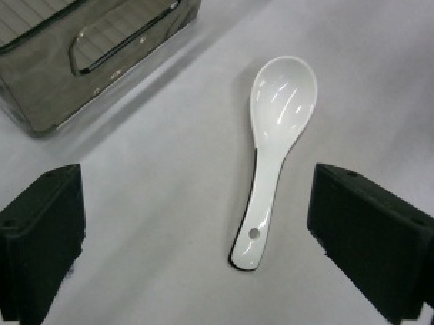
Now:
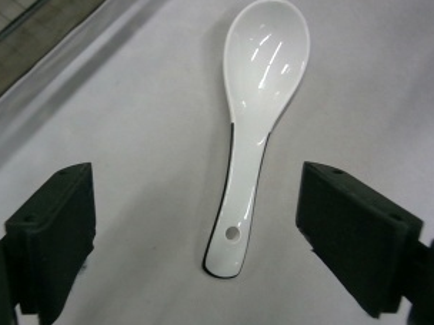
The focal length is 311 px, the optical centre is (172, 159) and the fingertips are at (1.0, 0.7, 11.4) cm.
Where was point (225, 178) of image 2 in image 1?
[249, 191]
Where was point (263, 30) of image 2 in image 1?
[282, 79]
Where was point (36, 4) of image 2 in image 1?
[120, 45]
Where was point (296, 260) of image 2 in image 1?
[304, 260]
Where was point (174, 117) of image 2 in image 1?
[209, 140]
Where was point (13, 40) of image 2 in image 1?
[95, 71]
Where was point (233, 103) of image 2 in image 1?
[256, 133]
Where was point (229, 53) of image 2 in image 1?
[254, 94]
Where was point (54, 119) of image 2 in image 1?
[115, 134]
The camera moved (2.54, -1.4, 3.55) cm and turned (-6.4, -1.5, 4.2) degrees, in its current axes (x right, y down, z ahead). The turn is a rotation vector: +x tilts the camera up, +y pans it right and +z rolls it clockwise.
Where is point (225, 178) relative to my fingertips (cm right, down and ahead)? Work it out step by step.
In image 1: (249, 191)
Lens distortion: small
Corrected for the turn = (249, 191) rotated by (6.4, 1.5, -4.2) degrees = (258, 150)
Shift in x = 258 - 225 = 33 px
Pixels from centre = 258 - 172 = 86 px
Depth = (focal length * move right - pixels from centre * move ahead) / shift = (311 * 2.54 - 86 * 3.55) / 33 = (789.94 - 305.3) / 33 = 484.64 / 33 = 14.7 cm
Right of the camera = (x - centre x) * depth / focal length = (225 - 172) * 14.7 / 311 = 2.5 cm
Down from the camera = (y - centre y) * depth / focal length = (178 - 159) * 14.7 / 311 = 0.9 cm
Offset = (right, down, depth) - fingertips = (2.5, 0.9, 14.7) - (1.0, 0.7, 11.4) = (1.5, 0.2, 3.3) cm
Between the fingers? no
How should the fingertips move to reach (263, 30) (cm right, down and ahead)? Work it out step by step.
In image 1: (282, 79)
Lens distortion: small
Corrected for the turn = (282, 79) rotated by (6.4, 1.5, -4.2) degrees = (288, 31)
Shift in x = 288 - 263 = 25 px
Pixels from centre = 288 - 172 = 116 px
Depth = (focal length * move right - pixels from centre * move ahead) / shift = (311 * 2.54 - 116 * 3.55) / 25 = (789.94 - 411.8) / 25 = 378.14 / 25 = 15.1 cm
Right of the camera = (x - centre x) * depth / focal length = (263 - 172) * 15.1 / 311 = 4.4 cm
Down from the camera = (y - centre y) * depth / focal length = (30 - 159) * 15.1 / 311 = -6.3 cm
Offset = (right, down, depth) - fingertips = (4.4, -6.3, 15.1) - (1.0, 0.7, 11.4) = (3.4, -7.0, 3.7) cm
Between the fingers? no
